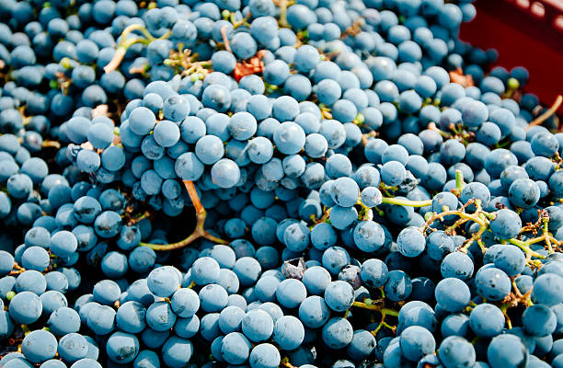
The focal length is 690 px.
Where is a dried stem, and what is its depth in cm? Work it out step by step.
Location: (197, 229)
Endpoints: (173, 249), (201, 205)
Size in pixels = √((201 − 173)² + (249 − 205)²) = 52 px
Actual size ≈ 2.2 cm
Depth = focal length × actual size ÷ size in pixels = 690 × 2.2 ÷ 52 = 29.2 cm
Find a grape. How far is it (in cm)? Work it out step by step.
Location: (492, 283)
Endpoints: (476, 274), (508, 293)
Size in pixels = √((508 − 476)² + (293 − 274)²) = 37 px
Actual size ≈ 1.3 cm
Depth = focal length × actual size ÷ size in pixels = 690 × 1.3 ÷ 37 = 24.2 cm
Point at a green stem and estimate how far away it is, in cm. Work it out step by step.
Location: (376, 308)
Endpoints: (353, 303), (397, 314)
Size in pixels = √((397 − 353)² + (314 − 303)²) = 45 px
Actual size ≈ 1.7 cm
Depth = focal length × actual size ÷ size in pixels = 690 × 1.7 ÷ 45 = 26.1 cm
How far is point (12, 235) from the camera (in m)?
0.309
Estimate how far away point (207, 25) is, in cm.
30.3
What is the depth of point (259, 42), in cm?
30.2
